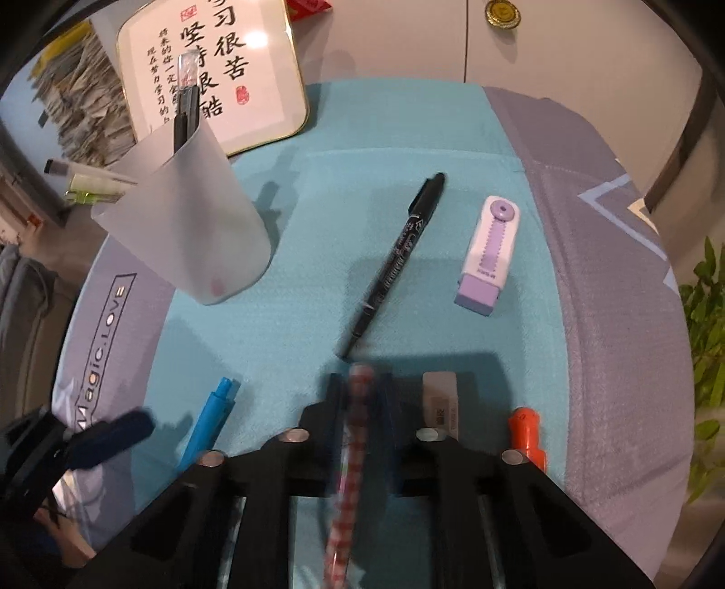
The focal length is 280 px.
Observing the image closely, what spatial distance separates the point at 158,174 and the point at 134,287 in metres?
0.16

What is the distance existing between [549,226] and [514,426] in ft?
0.44

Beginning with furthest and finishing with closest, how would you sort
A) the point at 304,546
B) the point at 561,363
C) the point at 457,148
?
the point at 457,148
the point at 561,363
the point at 304,546

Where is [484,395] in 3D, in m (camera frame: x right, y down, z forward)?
(0.059, 0.041, 0.120)

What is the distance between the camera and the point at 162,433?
0.13 metres

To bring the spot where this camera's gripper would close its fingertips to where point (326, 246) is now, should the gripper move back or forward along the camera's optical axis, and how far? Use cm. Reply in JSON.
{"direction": "forward", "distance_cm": 3.6}

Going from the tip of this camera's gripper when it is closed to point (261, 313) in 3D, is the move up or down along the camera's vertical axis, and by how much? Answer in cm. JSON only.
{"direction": "up", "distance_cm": 3.4}

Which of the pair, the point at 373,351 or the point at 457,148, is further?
the point at 457,148

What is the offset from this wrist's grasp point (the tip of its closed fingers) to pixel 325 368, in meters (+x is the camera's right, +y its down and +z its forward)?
(-0.018, -0.007, 0.006)

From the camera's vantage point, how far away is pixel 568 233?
14.8 centimetres

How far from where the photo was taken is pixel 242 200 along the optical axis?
0.13 metres

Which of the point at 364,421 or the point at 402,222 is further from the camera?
the point at 402,222

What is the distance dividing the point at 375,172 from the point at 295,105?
0.374 ft

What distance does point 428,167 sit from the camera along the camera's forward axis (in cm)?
18.4

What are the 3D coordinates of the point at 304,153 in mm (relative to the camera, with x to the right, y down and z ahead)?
(-48, -133, 209)

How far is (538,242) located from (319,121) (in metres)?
0.23

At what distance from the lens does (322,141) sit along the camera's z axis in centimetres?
21.4

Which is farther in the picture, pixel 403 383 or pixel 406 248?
pixel 406 248

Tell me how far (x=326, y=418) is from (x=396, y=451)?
27 millimetres

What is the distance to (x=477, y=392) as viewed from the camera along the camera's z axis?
121mm

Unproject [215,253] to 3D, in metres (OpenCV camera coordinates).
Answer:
(-0.074, -0.029, 0.127)

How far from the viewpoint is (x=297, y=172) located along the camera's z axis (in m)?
0.20

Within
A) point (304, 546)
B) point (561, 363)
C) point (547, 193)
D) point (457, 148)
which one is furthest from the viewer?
point (457, 148)

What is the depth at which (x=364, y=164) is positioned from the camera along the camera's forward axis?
19.3 cm

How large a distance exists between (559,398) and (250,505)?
5.59 inches

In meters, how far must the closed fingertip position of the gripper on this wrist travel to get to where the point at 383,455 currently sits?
0.03

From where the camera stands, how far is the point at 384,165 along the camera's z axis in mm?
189
